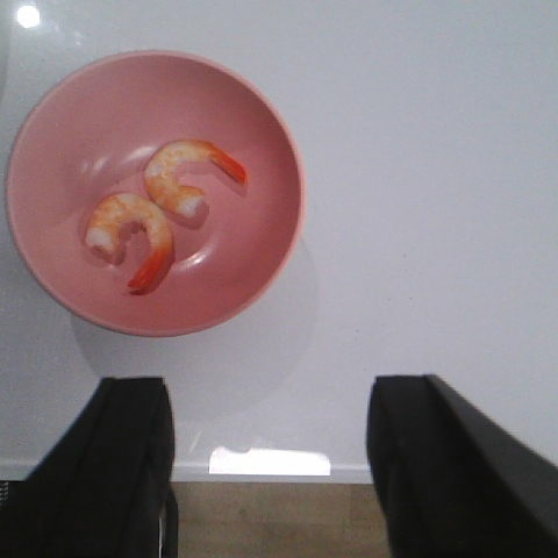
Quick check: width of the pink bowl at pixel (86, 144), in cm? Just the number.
13.7
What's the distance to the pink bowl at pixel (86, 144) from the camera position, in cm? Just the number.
30.2
